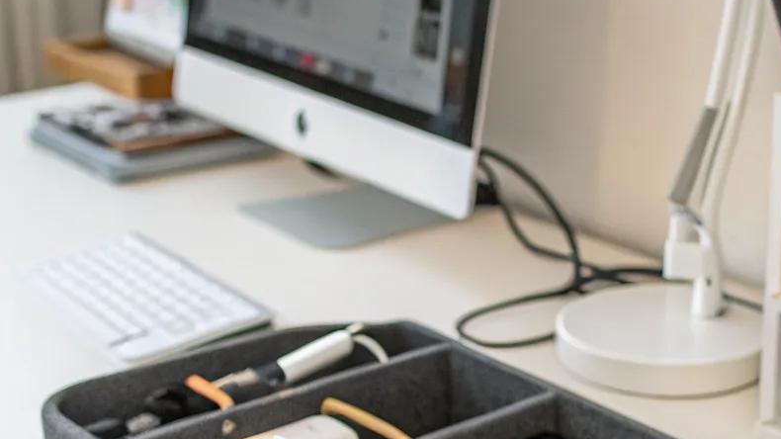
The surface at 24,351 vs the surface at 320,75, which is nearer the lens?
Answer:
Pretty sure it's the surface at 24,351.
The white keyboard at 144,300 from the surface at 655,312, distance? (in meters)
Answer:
About 0.38 m apart.
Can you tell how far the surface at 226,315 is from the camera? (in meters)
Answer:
About 1.72 m.
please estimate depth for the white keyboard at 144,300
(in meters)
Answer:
Roughly 1.75 m from the viewpoint.
